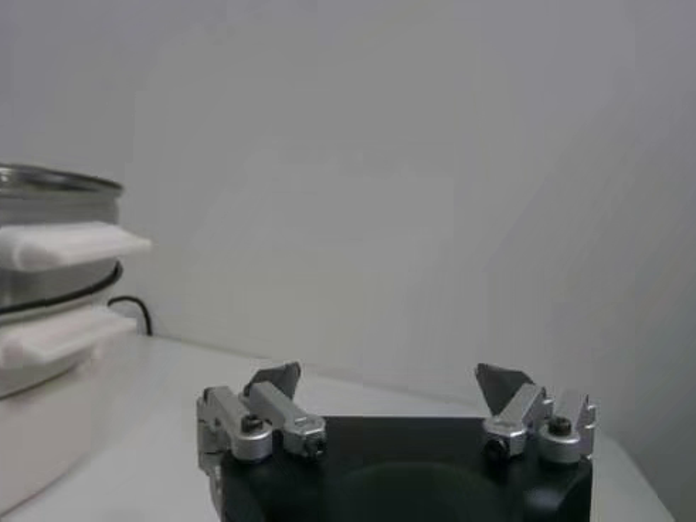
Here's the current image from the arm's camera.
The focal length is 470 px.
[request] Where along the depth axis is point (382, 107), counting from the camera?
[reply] 0.564 meters
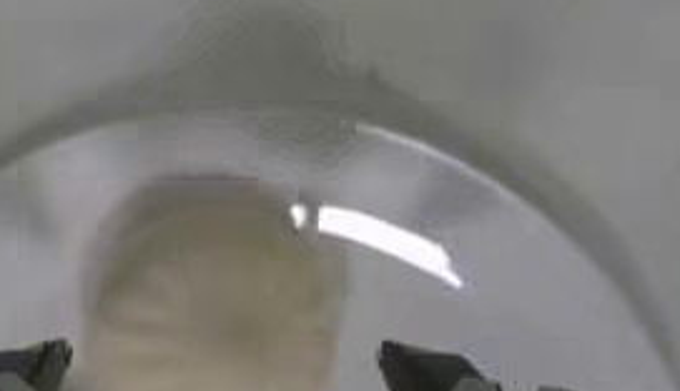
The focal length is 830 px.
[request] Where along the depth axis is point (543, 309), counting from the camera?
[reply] 0.305 meters
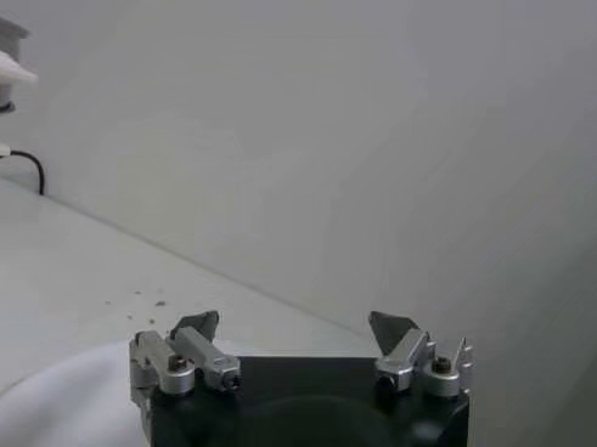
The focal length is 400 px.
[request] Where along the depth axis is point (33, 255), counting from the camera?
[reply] 0.419 meters
